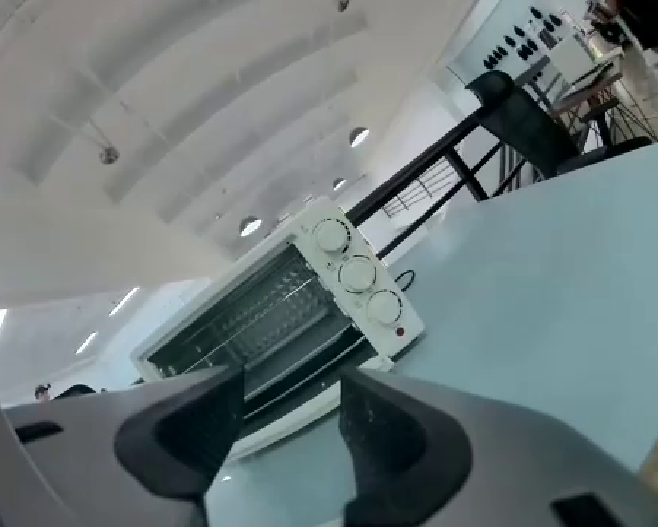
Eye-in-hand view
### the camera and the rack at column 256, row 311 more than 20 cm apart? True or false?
true

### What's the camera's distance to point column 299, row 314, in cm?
55.8 cm, roughly.

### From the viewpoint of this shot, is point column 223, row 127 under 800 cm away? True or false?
true

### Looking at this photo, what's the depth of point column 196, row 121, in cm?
The depth is 257.9 cm.

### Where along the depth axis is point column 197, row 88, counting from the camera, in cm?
I'd say 214.5 cm.

